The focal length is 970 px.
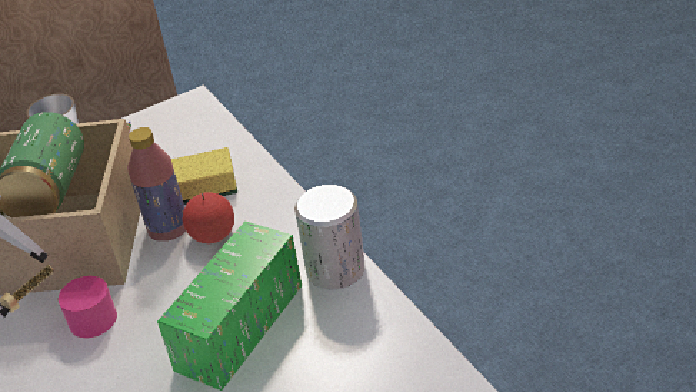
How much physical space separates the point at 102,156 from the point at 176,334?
388 millimetres

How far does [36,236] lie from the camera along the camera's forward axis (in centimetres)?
116.4

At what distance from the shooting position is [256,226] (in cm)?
114.7

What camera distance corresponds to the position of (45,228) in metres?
1.156

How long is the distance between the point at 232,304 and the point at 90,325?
0.673 ft

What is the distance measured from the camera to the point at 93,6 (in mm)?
1624

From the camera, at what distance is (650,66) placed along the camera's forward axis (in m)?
2.841

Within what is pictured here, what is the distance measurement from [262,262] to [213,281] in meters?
0.060

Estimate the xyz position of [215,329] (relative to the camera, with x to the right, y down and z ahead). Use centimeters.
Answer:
(-14.2, 14.3, 102.4)

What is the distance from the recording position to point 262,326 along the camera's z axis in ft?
3.662

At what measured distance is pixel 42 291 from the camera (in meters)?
1.223

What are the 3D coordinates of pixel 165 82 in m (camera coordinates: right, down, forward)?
(-0.339, -0.211, 1.774)

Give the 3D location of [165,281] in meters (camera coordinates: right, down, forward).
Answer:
(-0.233, 0.108, 1.216)

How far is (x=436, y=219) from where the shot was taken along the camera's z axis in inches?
95.46

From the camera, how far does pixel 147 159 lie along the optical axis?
1.203 m
